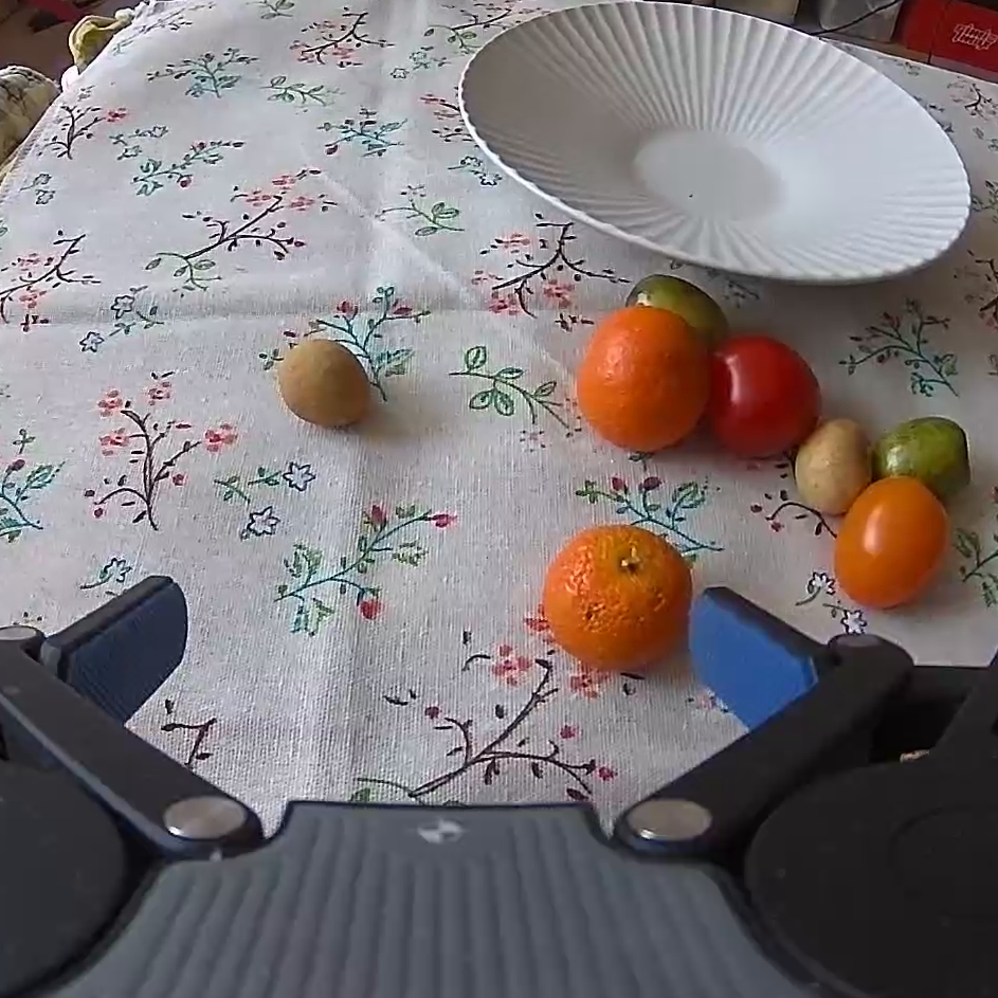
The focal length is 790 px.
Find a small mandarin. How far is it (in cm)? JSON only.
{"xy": [618, 597], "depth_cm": 17.5}
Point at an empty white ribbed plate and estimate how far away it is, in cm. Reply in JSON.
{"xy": [803, 108], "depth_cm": 32.3}
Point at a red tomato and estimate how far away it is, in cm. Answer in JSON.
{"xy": [763, 396], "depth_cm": 21.5}
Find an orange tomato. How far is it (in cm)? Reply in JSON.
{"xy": [890, 542], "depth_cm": 18.4}
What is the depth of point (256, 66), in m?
0.387
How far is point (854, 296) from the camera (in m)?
0.270
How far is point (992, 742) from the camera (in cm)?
6.1
